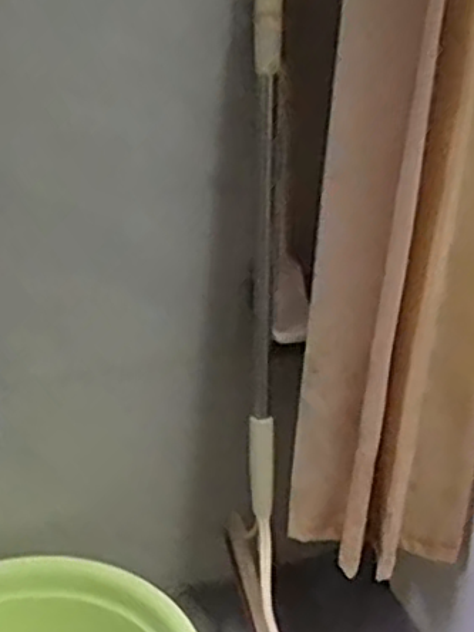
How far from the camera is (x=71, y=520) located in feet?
3.22

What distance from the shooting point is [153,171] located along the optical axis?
2.758 feet

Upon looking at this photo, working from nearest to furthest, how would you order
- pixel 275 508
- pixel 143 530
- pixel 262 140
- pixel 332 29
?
pixel 332 29
pixel 262 140
pixel 275 508
pixel 143 530

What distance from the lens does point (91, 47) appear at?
0.79 meters

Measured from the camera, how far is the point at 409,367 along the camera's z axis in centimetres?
79.5

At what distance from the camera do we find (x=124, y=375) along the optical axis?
93.4 centimetres

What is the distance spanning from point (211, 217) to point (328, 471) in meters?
0.27

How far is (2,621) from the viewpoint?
3.244 ft

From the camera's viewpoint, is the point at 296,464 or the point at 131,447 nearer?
the point at 296,464

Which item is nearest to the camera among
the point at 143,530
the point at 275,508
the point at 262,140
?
the point at 262,140

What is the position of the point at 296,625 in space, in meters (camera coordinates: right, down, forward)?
(0.069, 0.354, 0.978)

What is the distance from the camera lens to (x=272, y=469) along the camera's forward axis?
88.2 centimetres

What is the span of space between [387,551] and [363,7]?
1.590ft

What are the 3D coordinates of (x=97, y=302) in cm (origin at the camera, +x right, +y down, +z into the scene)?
(-14.3, -1.3, 90.3)

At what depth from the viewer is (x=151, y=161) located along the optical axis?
836 millimetres

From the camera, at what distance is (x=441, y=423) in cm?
80.3

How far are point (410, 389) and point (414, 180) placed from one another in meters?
0.19

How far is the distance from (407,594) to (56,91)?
2.201ft

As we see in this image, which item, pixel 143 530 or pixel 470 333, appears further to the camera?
pixel 143 530

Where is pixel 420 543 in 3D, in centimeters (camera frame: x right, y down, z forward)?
(18.6, 22.9, 87.4)

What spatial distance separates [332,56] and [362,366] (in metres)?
0.27

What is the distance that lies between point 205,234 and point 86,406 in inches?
9.07

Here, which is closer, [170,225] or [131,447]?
[170,225]
